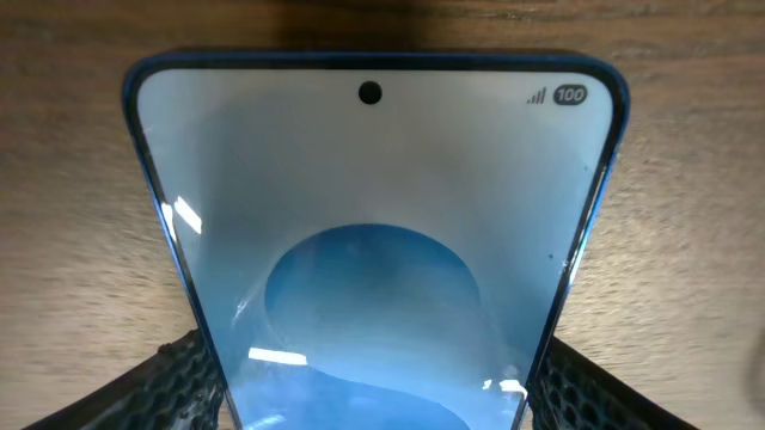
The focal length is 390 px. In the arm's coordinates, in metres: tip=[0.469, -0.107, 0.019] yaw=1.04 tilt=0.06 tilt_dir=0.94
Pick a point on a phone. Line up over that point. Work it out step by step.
Phone: at (378, 180)
Spot straight below the gripper: (379, 353)
Gap right in the picture ≈ -0.001 m
Gap up in the picture ≈ 0.049 m
Picture right, in the arm's axes = (cos(yaw), sin(yaw)) = (cos(1.04), sin(1.04)) = (0.506, 0.862)
Picture up, in the arm's axes = (-sin(yaw), cos(yaw)) = (-0.862, 0.506)
Move = gap right × picture right + gap up × picture up = -0.001 × (0.506, 0.862) + 0.049 × (-0.862, 0.506) = (-0.043, 0.024) m
New position = tip + move = (0.469, -0.107) + (-0.043, 0.024) = (0.426, -0.083) m
Length of the move = √((-0.043)² + 0.024²) = 0.049 m
Lined up before the move (within 0.02 m)? 0.049 ≥ 0.02, so no
